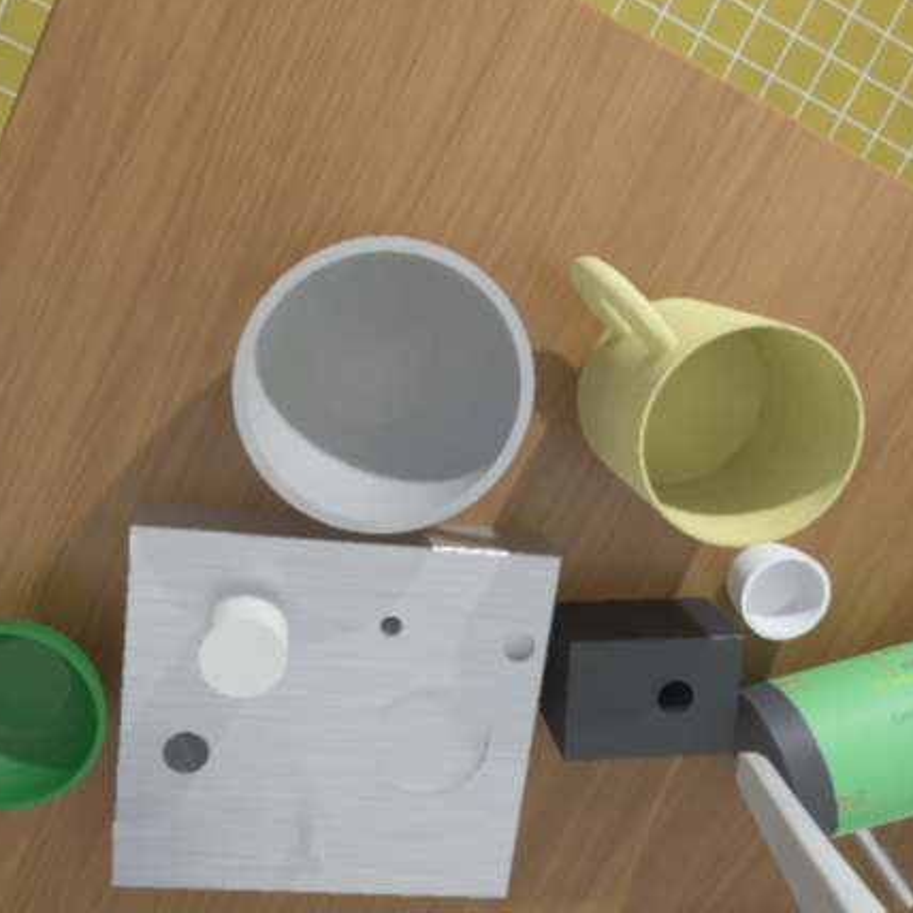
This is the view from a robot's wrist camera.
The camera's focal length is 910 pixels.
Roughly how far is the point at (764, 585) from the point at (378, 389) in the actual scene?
About 0.19 m.
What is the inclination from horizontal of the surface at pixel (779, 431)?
About 90°.
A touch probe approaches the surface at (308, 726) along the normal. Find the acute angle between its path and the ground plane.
About 90°.
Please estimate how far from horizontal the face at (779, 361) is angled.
About 90°.
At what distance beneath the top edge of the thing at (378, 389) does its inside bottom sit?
About 0.05 m.
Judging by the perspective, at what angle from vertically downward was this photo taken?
About 19°.
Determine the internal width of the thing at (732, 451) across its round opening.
About 0.08 m.
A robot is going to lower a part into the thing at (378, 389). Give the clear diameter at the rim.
About 0.10 m.
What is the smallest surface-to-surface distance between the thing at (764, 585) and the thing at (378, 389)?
About 0.13 m.
